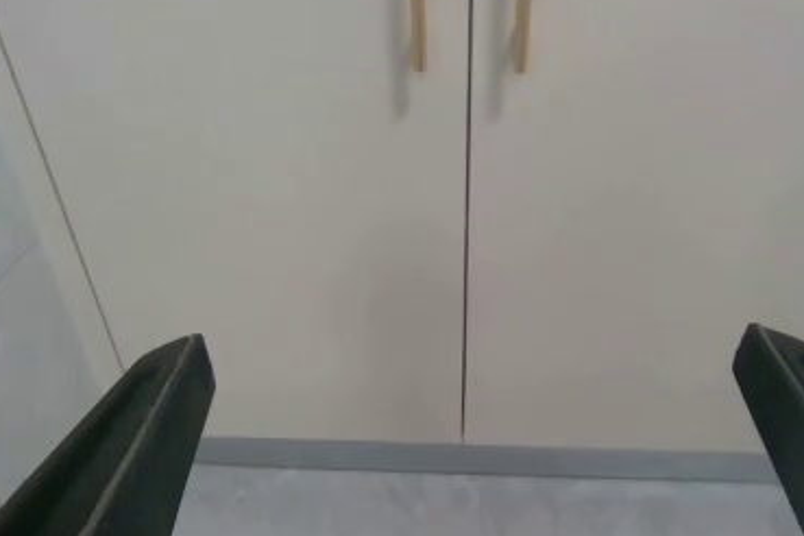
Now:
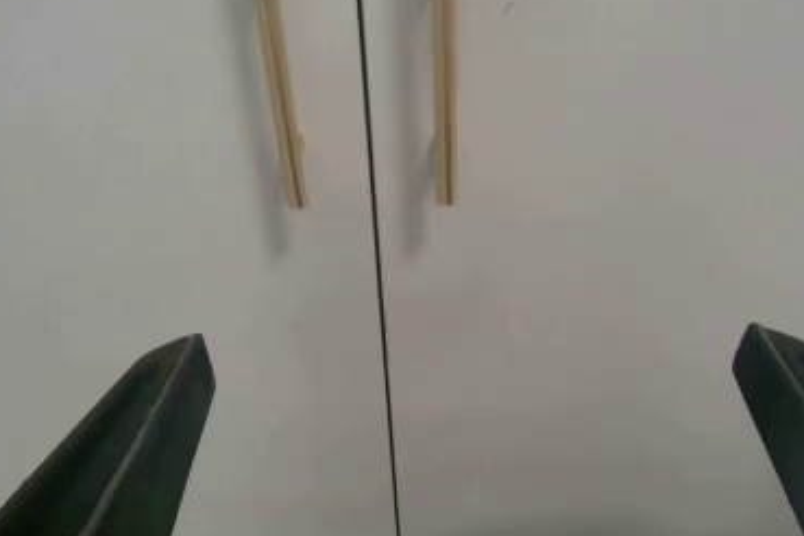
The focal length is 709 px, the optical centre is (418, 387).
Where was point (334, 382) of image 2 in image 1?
[430, 217]
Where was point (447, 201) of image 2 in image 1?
[522, 71]
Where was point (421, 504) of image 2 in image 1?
[484, 333]
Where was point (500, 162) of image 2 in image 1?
[559, 46]
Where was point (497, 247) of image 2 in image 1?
[554, 112]
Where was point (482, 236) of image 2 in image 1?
[544, 103]
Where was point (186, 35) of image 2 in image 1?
out of view
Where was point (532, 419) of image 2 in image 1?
[572, 260]
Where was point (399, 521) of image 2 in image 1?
[466, 348]
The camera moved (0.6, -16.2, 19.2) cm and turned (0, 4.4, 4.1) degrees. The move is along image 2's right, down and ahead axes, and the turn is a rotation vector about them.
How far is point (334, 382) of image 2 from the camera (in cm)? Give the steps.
In image 1: (430, 217)
Lens distortion: small
Corrected for the turn = (430, 217) rotated by (0, -4.4, -4.1) degrees = (363, 218)
Disparity in y = 218 − 382 = -164 px
Pixels from centre = 218 − 387 = -169 px
Depth = (focal length × move down − pixels from centre × move ahead) ÷ disparity = (709 × (-16.2) − (-169) × 19.2) ÷ (-164) = (-11485.8 − (-3244.8)) ÷ (-164) = -8241 ÷ (-164) = 50.2 cm
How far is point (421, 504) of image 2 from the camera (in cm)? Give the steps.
In image 1: (484, 333)
Lens distortion: small
Corrected for the turn = (484, 333) rotated by (0, -4.4, -4.1) degrees = (425, 331)
Disparity in y = 331 − 504 = -173 px
Pixels from centre = 331 − 387 = -56 px
Depth = (focal length × move down − pixels from centre × move ahead) ÷ disparity = (709 × (-16.2) − (-56) × 19.2) ÷ (-173) = (-11485.8 − (-1075.2)) ÷ (-173) = -10410.6 ÷ (-173) = 60.2 cm
